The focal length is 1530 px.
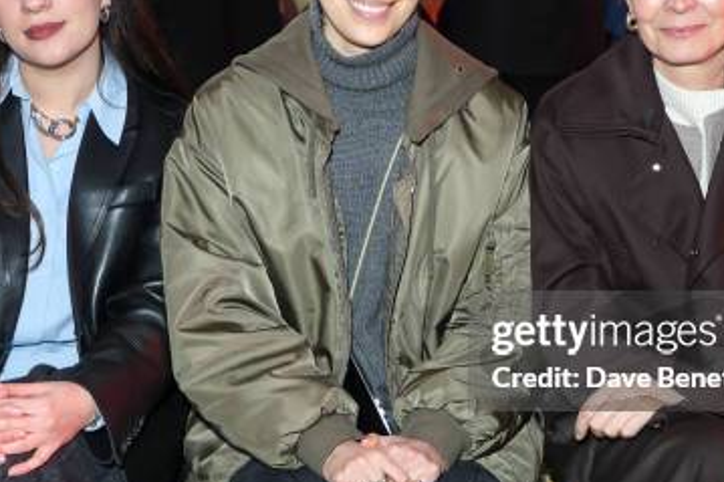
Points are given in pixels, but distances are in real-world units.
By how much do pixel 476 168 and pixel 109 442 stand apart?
0.79 metres

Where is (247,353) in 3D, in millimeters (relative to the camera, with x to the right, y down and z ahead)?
(-194, 191, 2585)

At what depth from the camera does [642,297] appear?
9.06ft

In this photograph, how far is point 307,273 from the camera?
104 inches

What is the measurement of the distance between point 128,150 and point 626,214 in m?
0.92

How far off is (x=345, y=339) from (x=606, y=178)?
554 mm

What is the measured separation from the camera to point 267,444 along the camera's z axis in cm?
255

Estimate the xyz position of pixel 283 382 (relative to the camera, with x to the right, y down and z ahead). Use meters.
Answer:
(-0.13, 0.24, 2.57)

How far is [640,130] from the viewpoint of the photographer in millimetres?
2743

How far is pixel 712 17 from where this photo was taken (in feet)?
8.99

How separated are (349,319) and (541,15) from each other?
187 centimetres

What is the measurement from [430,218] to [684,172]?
467mm

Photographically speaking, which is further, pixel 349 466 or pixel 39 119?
pixel 39 119

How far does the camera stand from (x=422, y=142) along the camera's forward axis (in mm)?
2677

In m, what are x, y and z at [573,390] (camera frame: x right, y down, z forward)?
(0.37, 0.26, 2.68)

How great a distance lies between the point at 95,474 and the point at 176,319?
0.97 feet

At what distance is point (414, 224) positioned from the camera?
2.66 meters

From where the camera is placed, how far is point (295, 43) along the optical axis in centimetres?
274

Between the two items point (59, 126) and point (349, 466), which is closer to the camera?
point (349, 466)

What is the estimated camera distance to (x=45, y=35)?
2.85m
